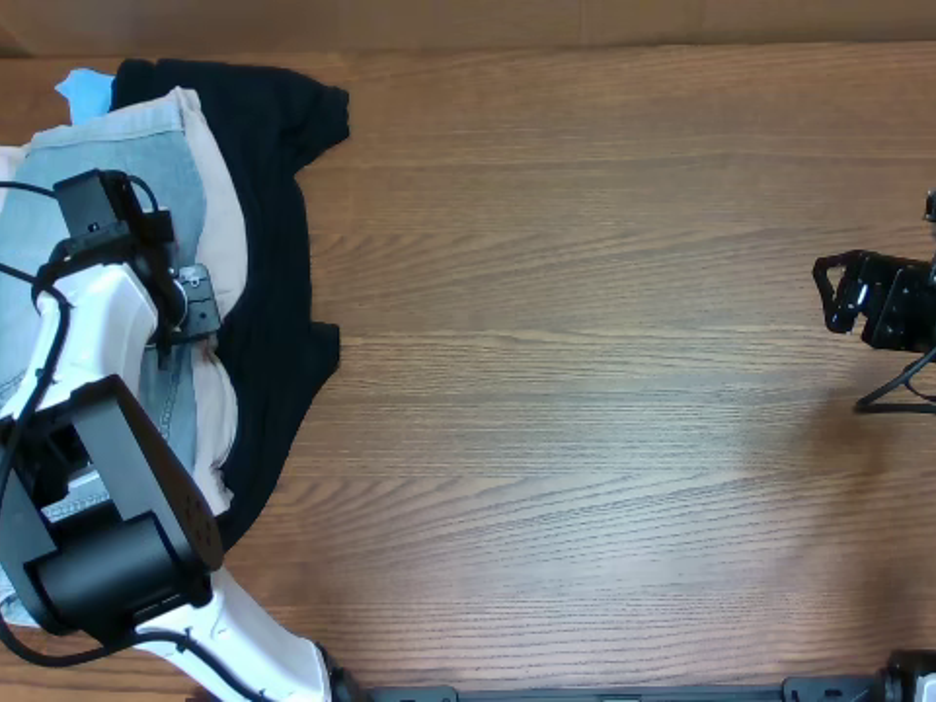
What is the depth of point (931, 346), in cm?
65.6
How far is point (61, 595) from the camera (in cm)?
47.3
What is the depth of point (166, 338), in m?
0.815
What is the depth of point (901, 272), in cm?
66.1
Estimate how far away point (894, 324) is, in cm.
67.9
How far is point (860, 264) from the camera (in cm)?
67.1
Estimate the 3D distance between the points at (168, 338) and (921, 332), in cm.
65.1
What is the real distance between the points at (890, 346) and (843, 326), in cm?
3.8
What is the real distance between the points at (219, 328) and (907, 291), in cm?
60.7
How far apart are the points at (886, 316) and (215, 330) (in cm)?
59.4
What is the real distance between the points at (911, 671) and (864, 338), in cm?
26.1
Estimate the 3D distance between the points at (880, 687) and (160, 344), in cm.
69.4
